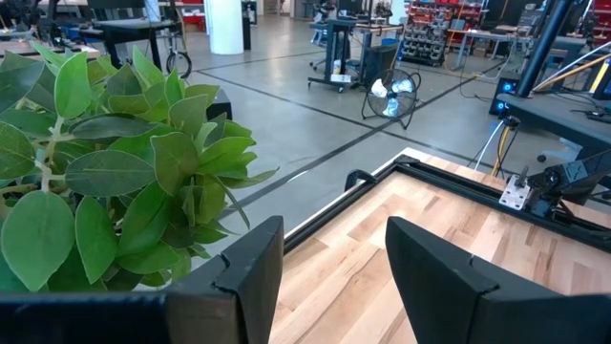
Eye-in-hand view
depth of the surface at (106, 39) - 254.1 centimeters
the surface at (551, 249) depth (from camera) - 57.6 centimeters
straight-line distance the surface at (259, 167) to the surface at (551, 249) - 207.4 centimeters
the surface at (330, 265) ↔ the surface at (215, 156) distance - 44.5 centimeters
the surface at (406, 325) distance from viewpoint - 46.7 centimeters
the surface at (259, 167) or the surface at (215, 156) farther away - the surface at (259, 167)
